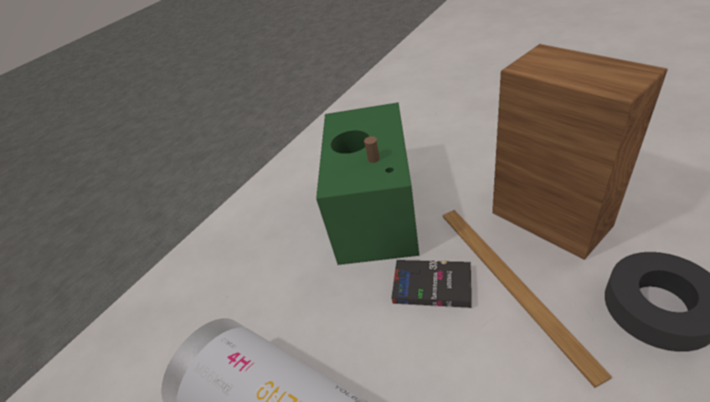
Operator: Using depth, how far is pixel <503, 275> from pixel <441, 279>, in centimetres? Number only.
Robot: 5
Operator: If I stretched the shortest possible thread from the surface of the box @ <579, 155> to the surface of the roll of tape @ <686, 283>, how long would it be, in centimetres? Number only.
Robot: 2
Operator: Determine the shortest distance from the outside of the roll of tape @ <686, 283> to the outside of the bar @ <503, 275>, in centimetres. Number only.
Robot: 3
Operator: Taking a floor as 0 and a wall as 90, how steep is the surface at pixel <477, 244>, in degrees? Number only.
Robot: 1
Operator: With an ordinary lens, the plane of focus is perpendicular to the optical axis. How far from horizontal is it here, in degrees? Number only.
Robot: 48
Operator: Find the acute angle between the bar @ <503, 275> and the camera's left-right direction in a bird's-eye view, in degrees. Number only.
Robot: 67
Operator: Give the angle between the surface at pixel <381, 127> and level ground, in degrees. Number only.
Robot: 0
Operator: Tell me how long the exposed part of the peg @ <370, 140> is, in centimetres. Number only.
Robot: 2
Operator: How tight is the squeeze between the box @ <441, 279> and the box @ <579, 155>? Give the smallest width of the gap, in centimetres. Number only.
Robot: 6
